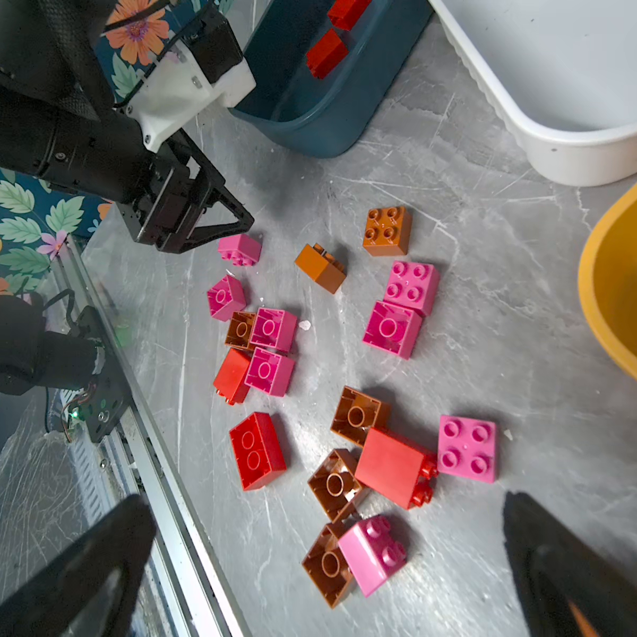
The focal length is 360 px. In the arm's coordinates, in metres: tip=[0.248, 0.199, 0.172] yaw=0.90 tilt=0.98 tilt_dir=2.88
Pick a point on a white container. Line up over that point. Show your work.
White container: pixel (600, 78)
Going straight down, the gripper lands at: (457, 493)
Gap right in the picture: about 0.131 m
Gap up in the picture: about 0.245 m
Picture right, in the arm's axes = (cos(yaw), sin(yaw)) = (cos(0.90), sin(0.90)) = (0.622, 0.783)
Picture up, in the arm's axes = (-sin(yaw), cos(yaw)) = (-0.783, 0.622)
Move = gap right * picture right + gap up * picture up = 0.131 * (0.622, 0.783) + 0.245 * (-0.783, 0.622) = (-0.110, 0.255) m
Target = tip + move = (0.248, 0.199) + (-0.110, 0.255) = (0.138, 0.454) m
Distance to move = sqrt((-0.110)^2 + 0.255^2) = 0.278 m
Lined up before the move (within 0.02 m)? 0.278 >= 0.02, so no
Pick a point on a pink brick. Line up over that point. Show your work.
Pink brick: pixel (373, 553)
Going straight down, the gripper lands at: (457, 493)
Gap right in the picture: about -0.047 m
Gap up in the picture: about -0.031 m
Picture right, in the arm's axes = (cos(yaw), sin(yaw)) = (cos(0.90), sin(0.90)) = (0.622, 0.783)
Picture up, in the arm's axes = (-sin(yaw), cos(yaw)) = (-0.783, 0.622)
Move = gap right * picture right + gap up * picture up = -0.047 * (0.622, 0.783) + (-0.031) * (-0.783, 0.622) = (-0.005, -0.056) m
Target = tip + move = (0.248, 0.199) + (-0.005, -0.056) = (0.243, 0.143) m
Distance to move = sqrt((-0.005)^2 + (-0.056)^2) = 0.056 m
Lined up before the move (within 0.02 m)? 0.056 >= 0.02, so no
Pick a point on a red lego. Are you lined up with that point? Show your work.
Red lego: pixel (253, 436)
Going straight down, the gripper lands at: (457, 493)
Gap right in the picture: about -0.151 m
Gap up in the picture: about 0.036 m
Picture right, in the arm's axes = (cos(yaw), sin(yaw)) = (cos(0.90), sin(0.90)) = (0.622, 0.783)
Picture up, in the arm's axes = (-sin(yaw), cos(yaw)) = (-0.783, 0.622)
Move = gap right * picture right + gap up * picture up = -0.151 * (0.622, 0.783) + 0.036 * (-0.783, 0.622) = (-0.122, -0.096) m
Target = tip + move = (0.248, 0.199) + (-0.122, -0.096) = (0.126, 0.103) m
Distance to move = sqrt((-0.122)^2 + (-0.096)^2) = 0.155 m
Lined up (within 0.02 m)? 0.155 >= 0.02, so no
